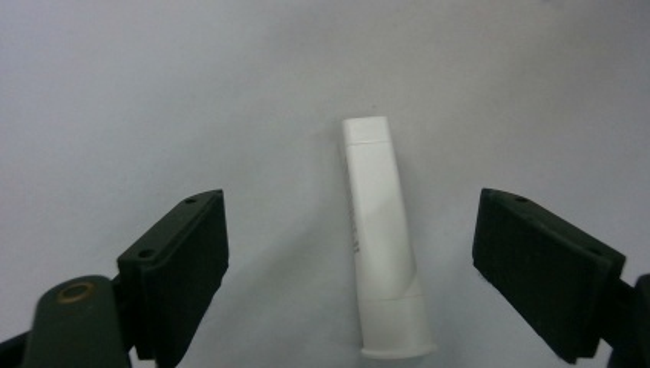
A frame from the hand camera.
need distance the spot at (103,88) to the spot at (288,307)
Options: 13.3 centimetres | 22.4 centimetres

13.3 centimetres

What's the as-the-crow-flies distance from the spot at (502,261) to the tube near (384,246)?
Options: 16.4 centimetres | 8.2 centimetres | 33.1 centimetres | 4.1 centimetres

4.1 centimetres

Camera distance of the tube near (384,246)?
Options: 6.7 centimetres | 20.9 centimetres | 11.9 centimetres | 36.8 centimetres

11.9 centimetres

